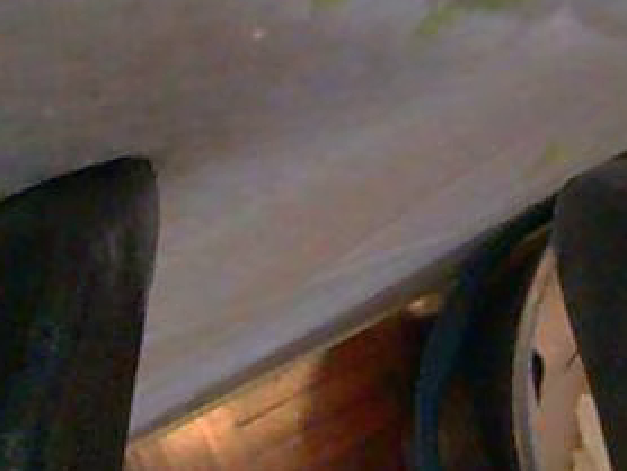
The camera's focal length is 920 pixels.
**What's the additional depth of the spot at (x=298, y=75) compared with the spot at (x=23, y=451)?**
3.3 cm

**What's the additional depth of the spot at (x=233, y=431) compared with the spot at (x=233, y=192)?**
50.1 cm

**What's the additional depth of the spot at (x=438, y=30) compared with the spot at (x=21, y=296)?**
3.1 cm

